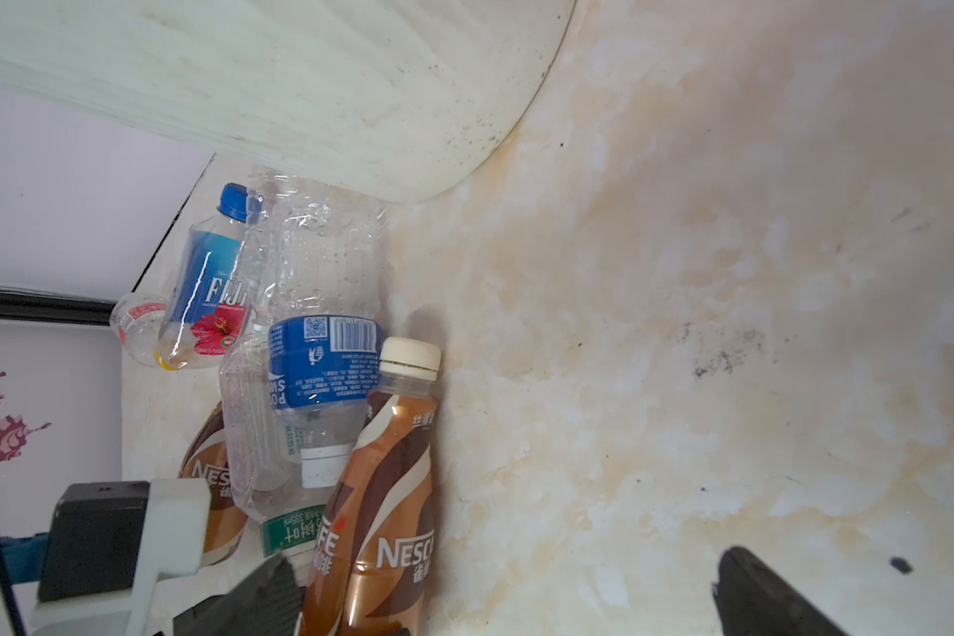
Trimming the picture strip by strip from its bottom, does the blue-labelled bottle at pixel 207,309 survive longer than the brown bottle at pixel 375,535?
Options: yes | no
yes

To set a cup at the far right of the pair in the image, next to which object should it go, the brown bottle at pixel 375,535 or the blue-labelled bottle at pixel 207,309?
Options: the brown bottle | the blue-labelled bottle
the brown bottle

If each object's y is its pixel distance from the top edge of the image, which is nearer zero, the brown bottle at pixel 375,535 or the blue-labelled bottle at pixel 207,309?
Options: the brown bottle | the blue-labelled bottle
the blue-labelled bottle

If this photo were placed immediately to the left of another photo, would the blue-labelled bottle at pixel 207,309 be closer to the join than to this photo's outer edge?
Options: yes | no
no

If a sensor reports each object's distance from the lens in meters, which reading would be lower, the brown bottle at pixel 375,535 or the blue-labelled bottle at pixel 207,309?
Options: the brown bottle | the blue-labelled bottle
the brown bottle

Would it be wrong to say the gripper is to the left of the brown bottle at pixel 375,535 in the wrist camera image?
Options: yes | no
yes

